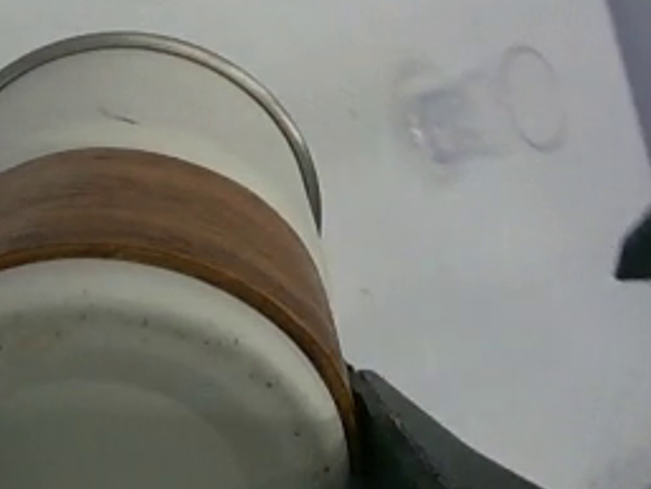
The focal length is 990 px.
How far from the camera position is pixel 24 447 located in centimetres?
11.1

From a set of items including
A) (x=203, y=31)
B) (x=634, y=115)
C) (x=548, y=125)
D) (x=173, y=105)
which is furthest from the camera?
(x=634, y=115)

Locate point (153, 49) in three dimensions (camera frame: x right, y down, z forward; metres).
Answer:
(-0.030, -0.034, 0.170)

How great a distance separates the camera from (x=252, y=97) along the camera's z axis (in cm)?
17.5

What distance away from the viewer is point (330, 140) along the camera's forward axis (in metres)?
0.584

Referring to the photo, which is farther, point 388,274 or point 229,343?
point 388,274

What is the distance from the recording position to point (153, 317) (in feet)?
0.353

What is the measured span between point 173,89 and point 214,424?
0.065 meters

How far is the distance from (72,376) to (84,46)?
8.0 cm

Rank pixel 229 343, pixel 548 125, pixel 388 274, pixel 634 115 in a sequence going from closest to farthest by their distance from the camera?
pixel 229 343 < pixel 388 274 < pixel 548 125 < pixel 634 115

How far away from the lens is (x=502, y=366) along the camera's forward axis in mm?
670

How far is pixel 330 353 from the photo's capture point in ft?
0.402

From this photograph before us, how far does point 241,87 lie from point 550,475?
0.569 meters

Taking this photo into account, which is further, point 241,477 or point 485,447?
point 485,447

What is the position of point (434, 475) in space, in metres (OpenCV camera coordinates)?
(0.010, 0.023, 0.100)

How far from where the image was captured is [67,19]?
46.1cm

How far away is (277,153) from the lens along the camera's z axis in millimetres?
164

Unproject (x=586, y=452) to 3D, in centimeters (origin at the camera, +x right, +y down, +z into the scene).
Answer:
(17.8, 14.5, 72.4)

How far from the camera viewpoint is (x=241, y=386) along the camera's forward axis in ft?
0.370

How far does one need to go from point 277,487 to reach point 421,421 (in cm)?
1.9

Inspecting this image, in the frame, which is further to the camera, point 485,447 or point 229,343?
point 485,447

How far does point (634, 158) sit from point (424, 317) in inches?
12.55

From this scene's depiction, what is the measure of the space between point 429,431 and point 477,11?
0.639m
